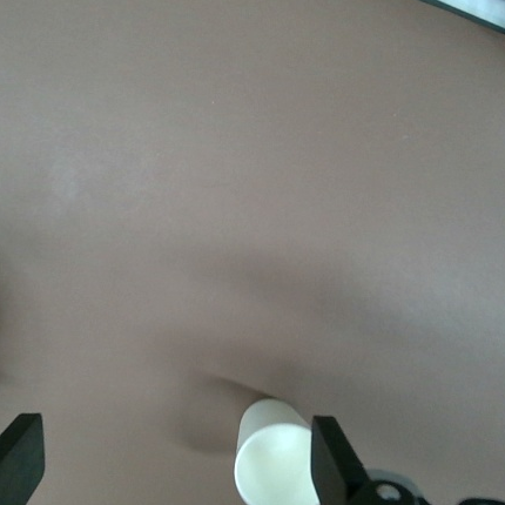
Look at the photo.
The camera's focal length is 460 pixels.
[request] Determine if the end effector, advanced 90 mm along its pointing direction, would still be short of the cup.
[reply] Yes
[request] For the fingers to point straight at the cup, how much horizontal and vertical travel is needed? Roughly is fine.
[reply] Right 64 mm, down 100 mm
